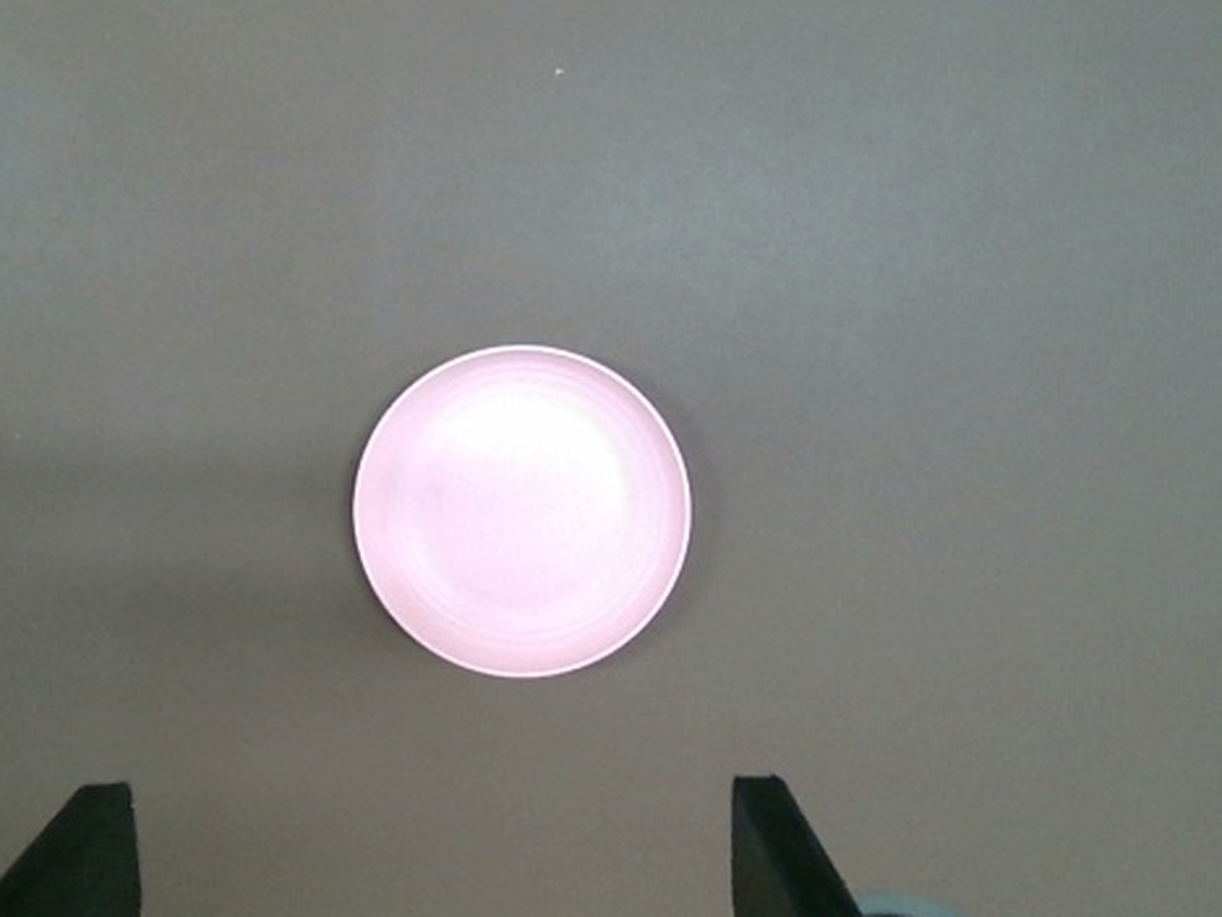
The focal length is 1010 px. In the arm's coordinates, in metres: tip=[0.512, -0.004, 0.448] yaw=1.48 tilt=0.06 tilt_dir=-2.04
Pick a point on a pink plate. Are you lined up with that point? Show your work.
Pink plate: pixel (523, 479)
Spot straight below the gripper: (520, 464)
Gap right in the picture ≈ 0.002 m
Gap up in the picture ≈ -0.009 m
Picture right, in the arm's axes = (cos(yaw), sin(yaw)) = (cos(1.48), sin(1.48)) = (0.091, 0.996)
Picture up, in the arm's axes = (-sin(yaw), cos(yaw)) = (-0.996, 0.091)
Move = gap right × picture right + gap up × picture up = 0.002 × (0.091, 0.996) + (-0.009) × (-0.996, 0.091) = (0.009, 0.001) m
New position = tip + move = (0.512, -0.004) + (0.009, 0.001) = (0.521, -0.003) m
Distance to move = √(0.009² + 0.001²) = 0.009 m
Lined up (within 0.02 m)? 0.009 < 0.02, so yes
